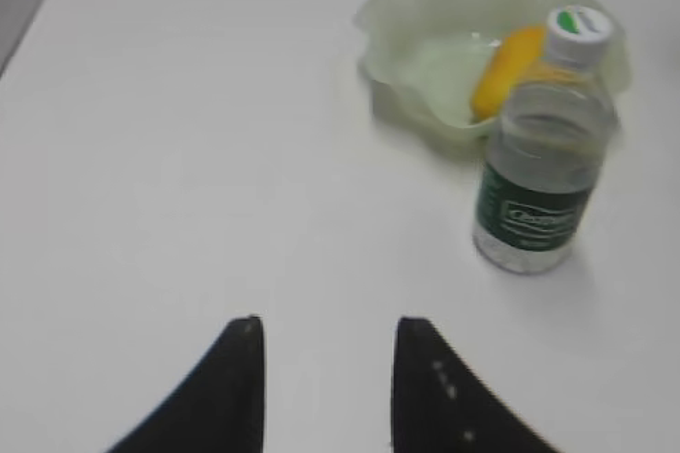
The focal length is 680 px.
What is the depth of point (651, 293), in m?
0.422
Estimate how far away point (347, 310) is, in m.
0.413
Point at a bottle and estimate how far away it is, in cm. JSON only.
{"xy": [555, 124], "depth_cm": 35.3}
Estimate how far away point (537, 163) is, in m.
0.367
